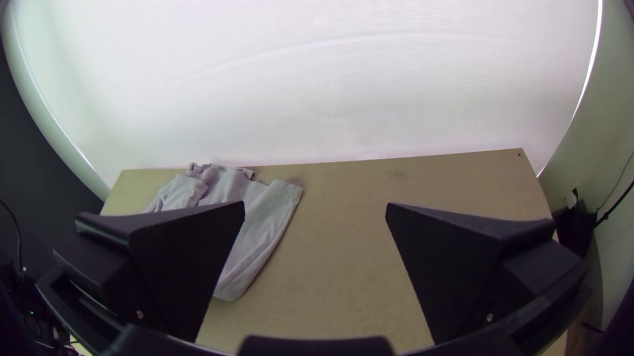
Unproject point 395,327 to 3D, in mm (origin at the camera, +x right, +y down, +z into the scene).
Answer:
(106, 239, 220)

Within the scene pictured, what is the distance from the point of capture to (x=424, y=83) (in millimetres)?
332

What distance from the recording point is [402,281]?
0.265m

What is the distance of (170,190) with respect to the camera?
432mm

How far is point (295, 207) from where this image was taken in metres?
0.391

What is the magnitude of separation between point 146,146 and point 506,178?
0.874m

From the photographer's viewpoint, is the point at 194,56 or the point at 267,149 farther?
the point at 267,149

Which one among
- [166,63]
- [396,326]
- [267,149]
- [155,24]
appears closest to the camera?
[396,326]

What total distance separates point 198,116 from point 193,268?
43.2 cm

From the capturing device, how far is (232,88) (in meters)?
0.377

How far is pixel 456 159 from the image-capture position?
1.241ft

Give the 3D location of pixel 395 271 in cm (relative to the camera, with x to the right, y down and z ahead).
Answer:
(11.5, 17.4, 27.8)

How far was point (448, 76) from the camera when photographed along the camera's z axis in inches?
12.44

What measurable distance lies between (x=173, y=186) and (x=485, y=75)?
0.666 metres

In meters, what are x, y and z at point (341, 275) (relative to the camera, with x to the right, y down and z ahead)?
(0.037, 0.183, 0.293)

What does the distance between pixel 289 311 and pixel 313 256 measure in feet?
0.314

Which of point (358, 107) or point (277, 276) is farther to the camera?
point (358, 107)

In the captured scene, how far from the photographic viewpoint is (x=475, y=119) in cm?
36.2

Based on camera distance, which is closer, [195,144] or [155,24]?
[155,24]

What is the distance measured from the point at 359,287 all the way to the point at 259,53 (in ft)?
1.255

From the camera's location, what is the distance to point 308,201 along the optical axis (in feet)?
1.297

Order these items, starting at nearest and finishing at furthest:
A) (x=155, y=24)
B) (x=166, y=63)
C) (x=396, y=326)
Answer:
(x=396, y=326), (x=155, y=24), (x=166, y=63)

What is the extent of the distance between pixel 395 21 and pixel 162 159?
2.138 ft
